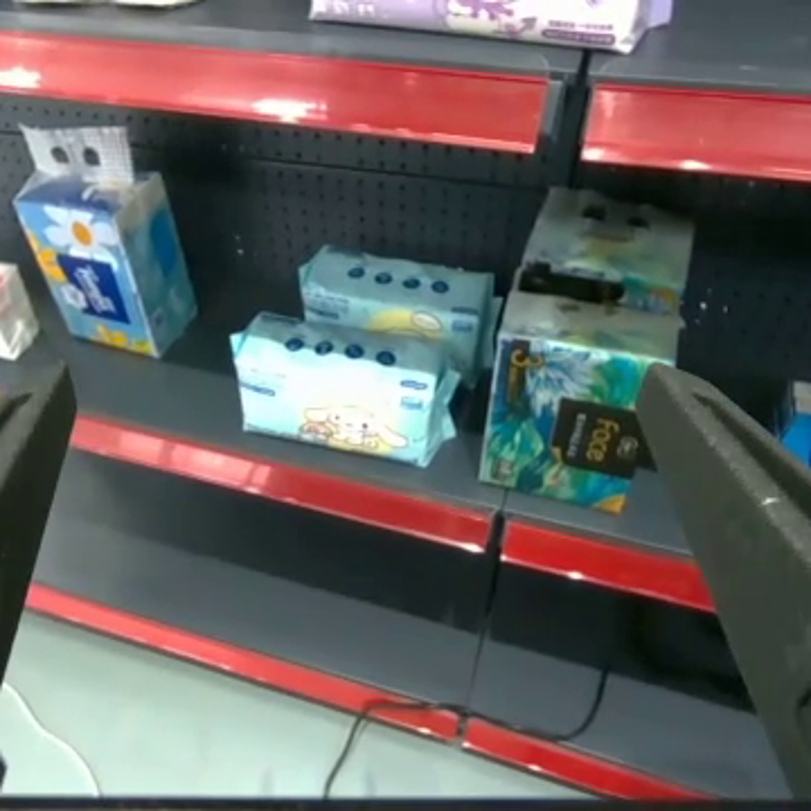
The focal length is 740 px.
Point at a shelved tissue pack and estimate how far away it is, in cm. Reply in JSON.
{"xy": [348, 386], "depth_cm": 68.9}
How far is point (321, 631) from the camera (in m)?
1.01
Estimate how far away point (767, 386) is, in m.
0.79
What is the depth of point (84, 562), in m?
1.13
